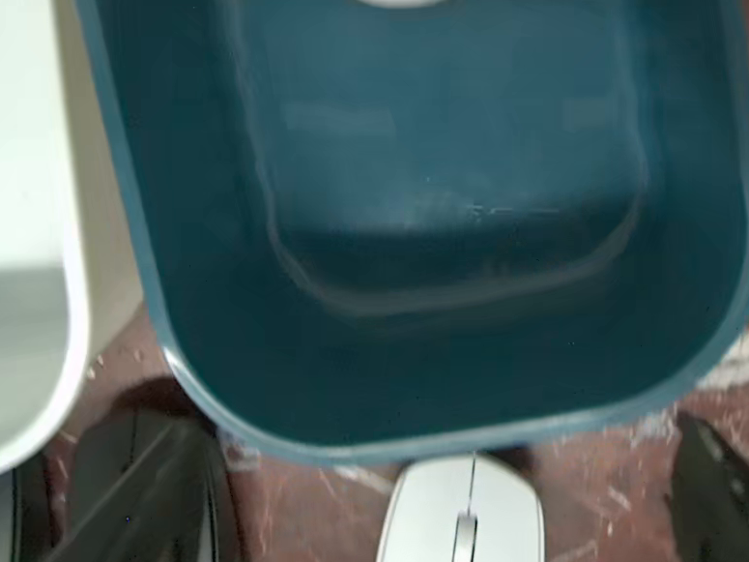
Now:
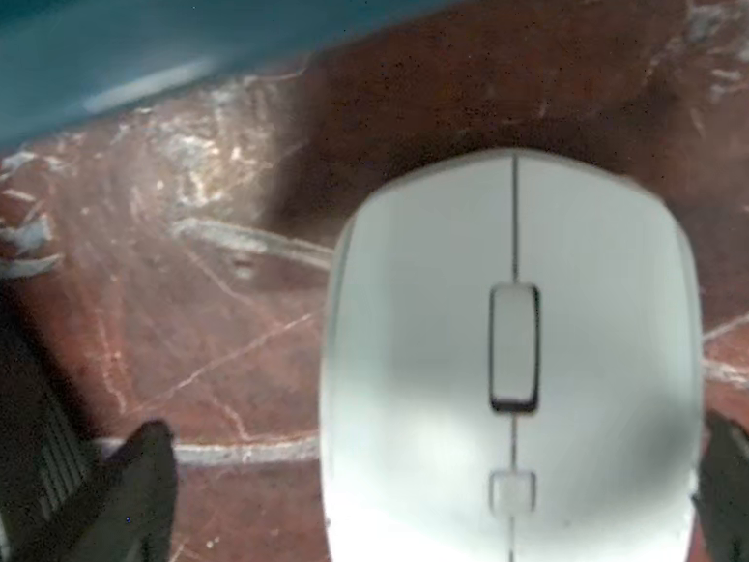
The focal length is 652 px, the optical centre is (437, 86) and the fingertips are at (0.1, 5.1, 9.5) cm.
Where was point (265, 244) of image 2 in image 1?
[358, 475]
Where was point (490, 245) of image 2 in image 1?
[460, 495]
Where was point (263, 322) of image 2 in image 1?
[346, 515]
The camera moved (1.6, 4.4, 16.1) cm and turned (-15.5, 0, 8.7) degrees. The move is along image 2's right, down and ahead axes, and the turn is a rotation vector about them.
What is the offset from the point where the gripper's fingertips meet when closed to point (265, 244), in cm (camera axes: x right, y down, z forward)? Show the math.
Match in image 1: (358, 475)
Lens distortion: small
Without the rotation = (358, 475) rotated by (15.5, 0, -8.7) degrees = (407, 271)
Parallax in x = 407 - 265 = 142 px
Pixels from centre = 407 - 437 = -30 px
Depth = (focal length · move right - pixels from centre · move ahead) / parallax = (652 · 1.6 - (-30) · 16.1) / 142 = (1043.2 - (-483)) / 142 = 1526.2 / 142 = 10.7 cm
Right of the camera ≈ -2.8 cm
Down from the camera ≈ 2.4 cm
Offset = (right, down, depth) - fingertips = (-2.8, 2.4, 10.7) - (0.1, 5.1, 9.5) = (-2.9, -2.7, 1.2) cm
Between the fingers? no
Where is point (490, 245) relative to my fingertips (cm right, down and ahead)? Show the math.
Match in image 1: (460, 495)
Lens distortion: small, but non-square pixels can throw off triangulation
Depth ≈ 9.2 cm
Right of the camera ≈ 0.8 cm
Down from the camera ≈ 2.1 cm
Offset = (right, down, depth) - fingertips = (0.8, 2.1, 9.2) - (0.1, 5.1, 9.5) = (0.7, -3.0, -0.3) cm
Between the fingers? no
